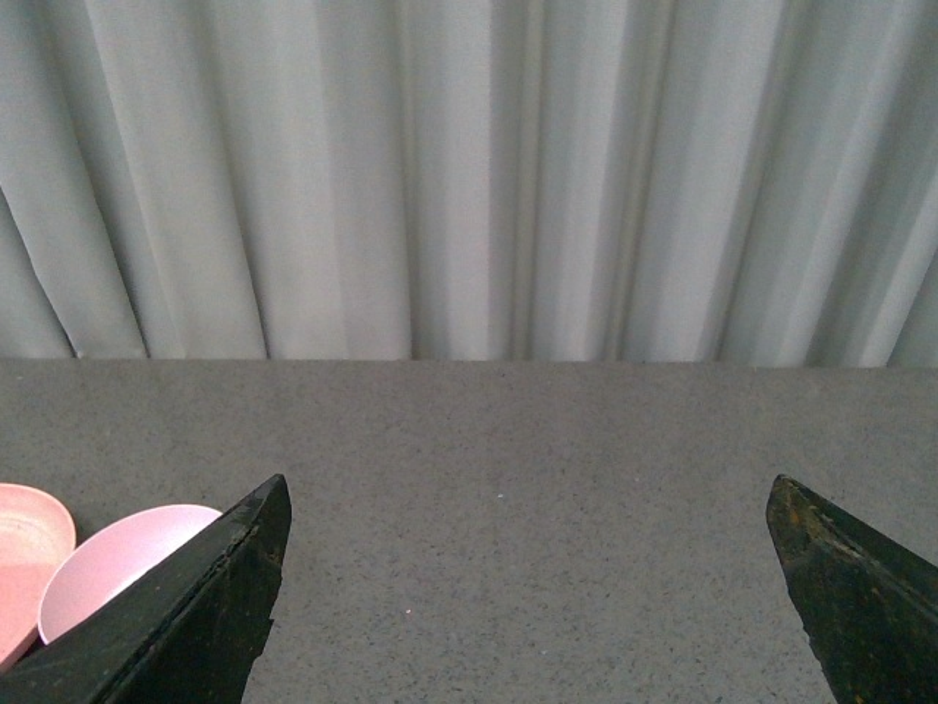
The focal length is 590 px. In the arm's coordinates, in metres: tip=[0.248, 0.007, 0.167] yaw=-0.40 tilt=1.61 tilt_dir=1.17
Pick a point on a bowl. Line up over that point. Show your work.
Bowl: pixel (110, 565)
Where the gripper would land: below the image
Offset right in the image ≈ -0.261 m
Offset up in the image ≈ 0.208 m
Image right, in the arm's axes = (cos(yaw), sin(yaw)) = (cos(-0.40), sin(-0.40)) = (0.921, -0.389)
Image up, in the arm's axes = (-sin(yaw), cos(yaw)) = (0.389, 0.921)
Move = offset right * image right + offset up * image up = -0.261 * (0.921, -0.389) + 0.208 * (0.389, 0.921) = (-0.159, 0.293) m
Target = tip + move = (0.248, 0.007) + (-0.159, 0.293) = (0.089, 0.300) m
Length of the move = sqrt((-0.159)^2 + 0.293^2) = 0.333 m
Already lined up (within 0.02 m)? 0.333 >= 0.02, so no
